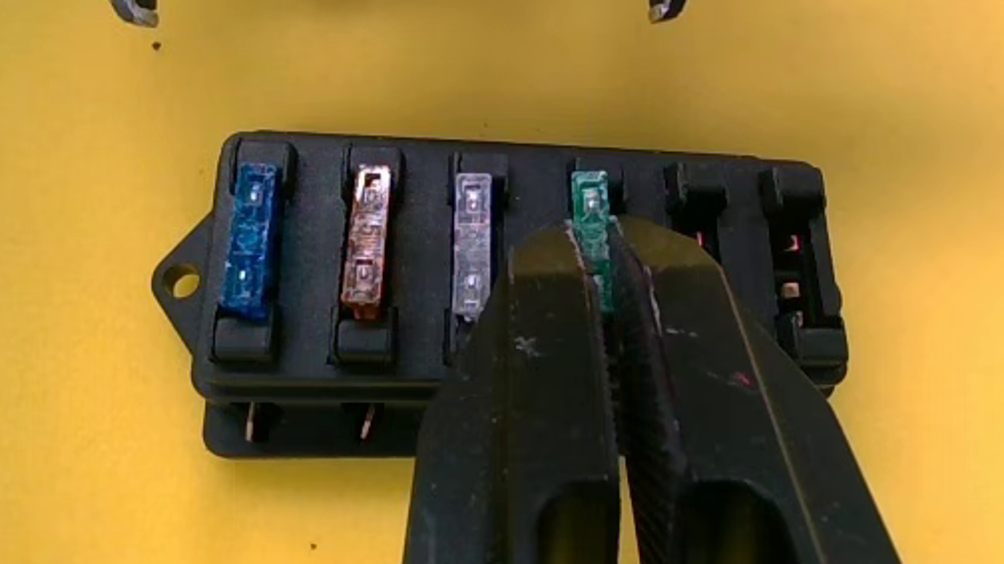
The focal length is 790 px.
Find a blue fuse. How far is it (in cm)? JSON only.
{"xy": [251, 240], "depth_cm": 10.8}
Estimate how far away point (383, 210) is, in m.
0.11
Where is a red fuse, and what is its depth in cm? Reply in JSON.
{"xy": [371, 204], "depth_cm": 11.3}
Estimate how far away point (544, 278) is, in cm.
7.6
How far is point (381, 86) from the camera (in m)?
0.14
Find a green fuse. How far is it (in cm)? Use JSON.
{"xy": [588, 204], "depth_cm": 11.4}
